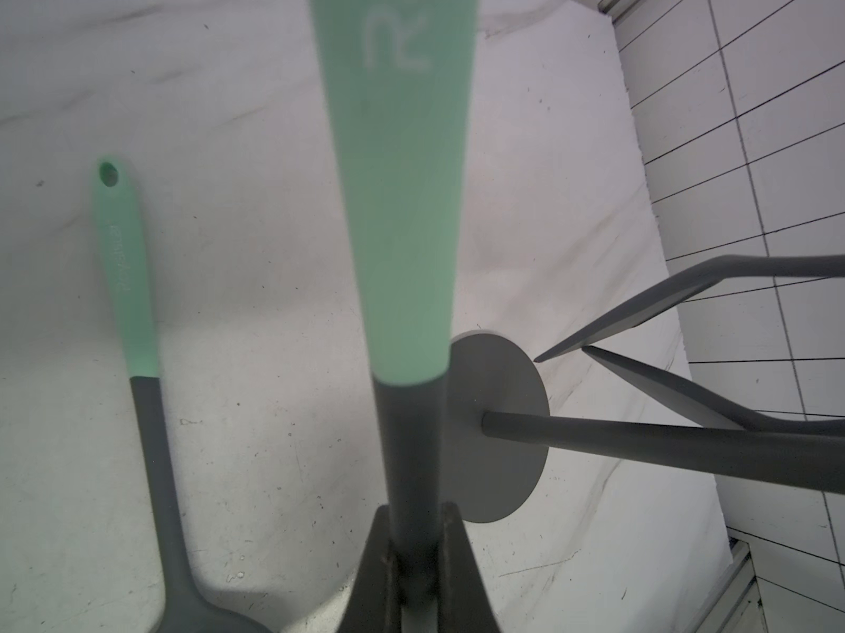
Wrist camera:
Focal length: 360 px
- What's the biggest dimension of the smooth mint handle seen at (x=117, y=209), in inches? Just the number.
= 4.4
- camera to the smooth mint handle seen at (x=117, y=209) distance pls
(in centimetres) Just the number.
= 18.8
